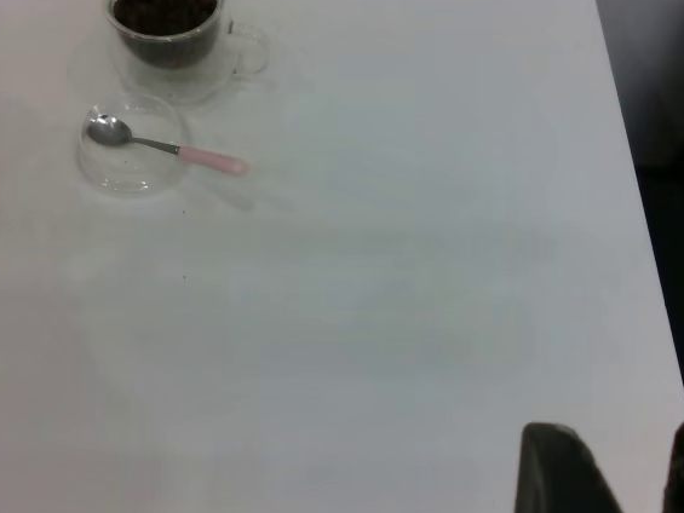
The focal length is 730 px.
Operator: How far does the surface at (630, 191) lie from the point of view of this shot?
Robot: It's 566 millimetres away.
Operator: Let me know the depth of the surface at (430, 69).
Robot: 616 millimetres, roughly.
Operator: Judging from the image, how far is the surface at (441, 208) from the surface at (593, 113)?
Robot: It's about 160 millimetres.
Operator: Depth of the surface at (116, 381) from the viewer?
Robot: 470 millimetres.
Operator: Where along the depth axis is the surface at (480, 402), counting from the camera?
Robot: Roughly 477 millimetres.
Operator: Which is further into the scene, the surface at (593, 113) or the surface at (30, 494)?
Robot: The surface at (593, 113) is further away.
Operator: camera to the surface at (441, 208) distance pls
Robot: It's 549 millimetres away.
